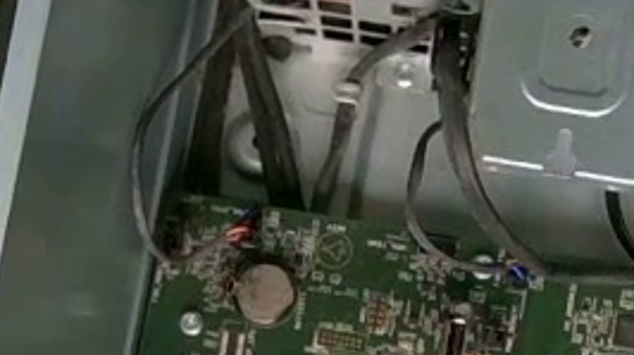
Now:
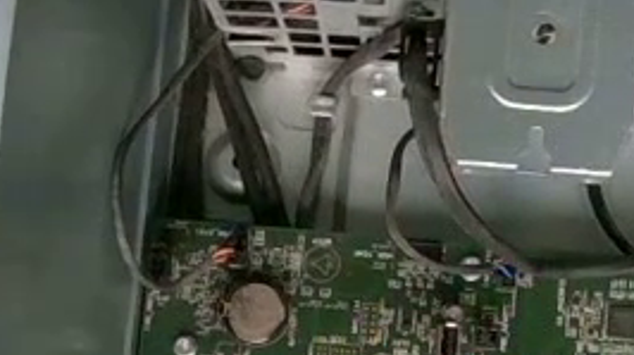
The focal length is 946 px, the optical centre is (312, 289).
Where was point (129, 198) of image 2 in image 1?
[148, 169]
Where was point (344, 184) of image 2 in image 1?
[362, 172]
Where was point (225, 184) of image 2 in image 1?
[243, 163]
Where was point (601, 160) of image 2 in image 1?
[628, 168]
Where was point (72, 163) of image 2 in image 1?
[97, 128]
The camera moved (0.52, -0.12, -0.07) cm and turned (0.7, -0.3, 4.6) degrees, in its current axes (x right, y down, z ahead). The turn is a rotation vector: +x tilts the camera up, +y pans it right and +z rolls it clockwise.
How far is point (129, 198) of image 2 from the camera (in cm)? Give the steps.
In image 1: (148, 169)
Lens distortion: small
Without the rotation = (148, 169) rotated by (-0.7, 0.3, -4.6) degrees = (145, 194)
Disparity in x = 145 − 129 = 16 px
Pixels from centre = 145 − 312 = -167 px
Depth = (focal length × move right − pixels from centre × move ahead) / disparity = (946 × 0.52 − (-167) × (-0.07)) / 16 = (491.92 − 11.69) / 16 = 480.23 / 16 = 30.0 cm
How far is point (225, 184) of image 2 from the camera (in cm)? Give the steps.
In image 1: (243, 163)
Lens distortion: small
Without the rotation = (243, 163) rotated by (-0.7, 0.3, -4.6) degrees = (239, 181)
Disparity in x = 239 − 225 = 14 px
Pixels from centre = 239 − 312 = -73 px
Depth = (focal length × move right − pixels from centre × move ahead) / disparity = (946 × 0.52 − (-73) × (-0.07)) / 14 = (491.92 − 5.11) / 14 = 486.81 / 14 = 34.8 cm
